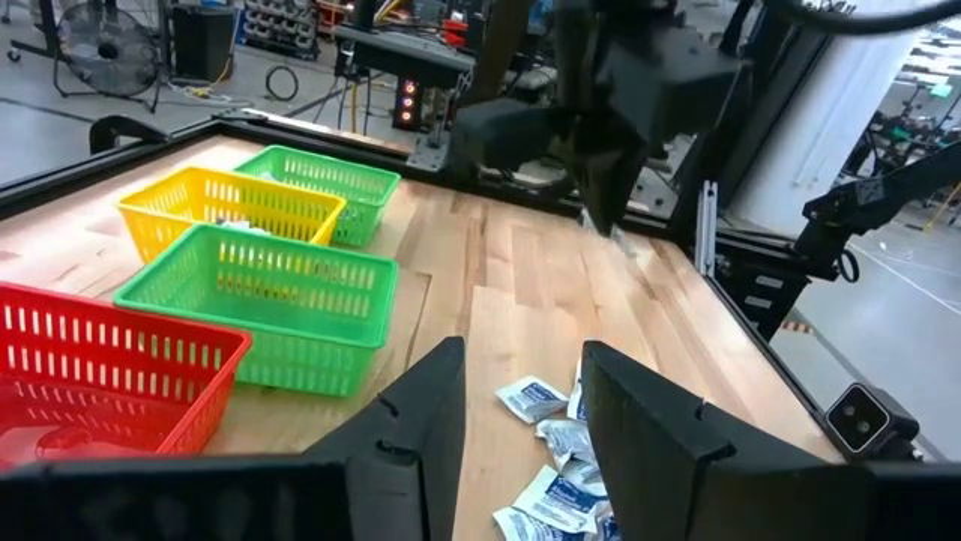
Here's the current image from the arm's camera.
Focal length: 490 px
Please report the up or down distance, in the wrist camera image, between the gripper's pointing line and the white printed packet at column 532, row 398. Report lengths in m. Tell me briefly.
About 0.164 meters down.
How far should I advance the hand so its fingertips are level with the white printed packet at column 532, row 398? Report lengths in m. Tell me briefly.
0.226 meters from the fingertips.
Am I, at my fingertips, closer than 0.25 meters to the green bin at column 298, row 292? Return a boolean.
False
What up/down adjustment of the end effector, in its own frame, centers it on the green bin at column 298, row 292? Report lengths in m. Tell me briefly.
Move 0.093 meters down.
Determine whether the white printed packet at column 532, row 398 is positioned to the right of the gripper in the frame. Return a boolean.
True
